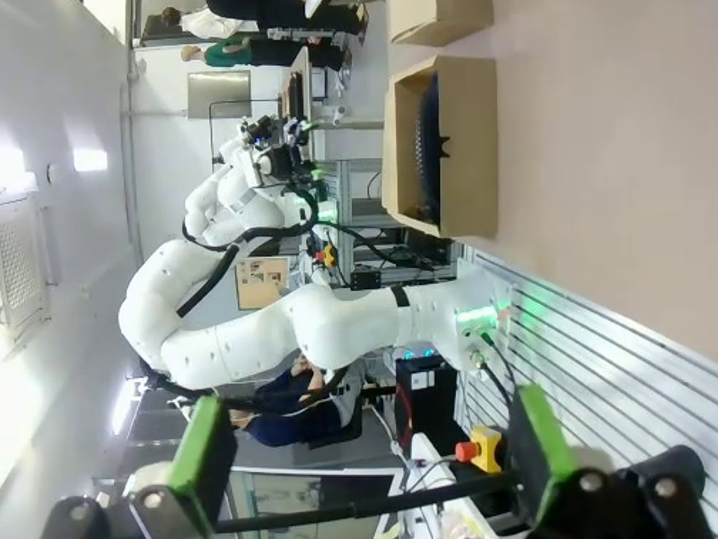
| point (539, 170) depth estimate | 22.5 inches. |
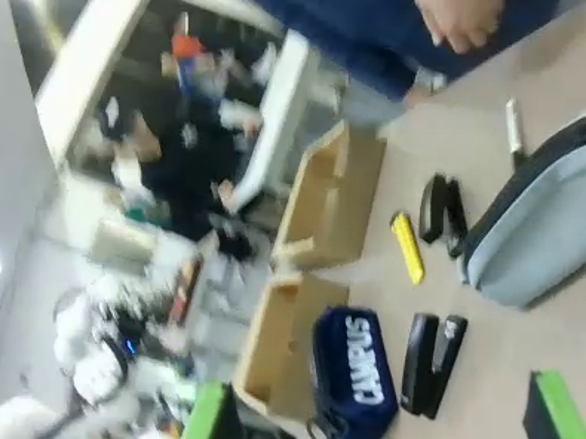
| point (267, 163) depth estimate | 89.1 inches. |
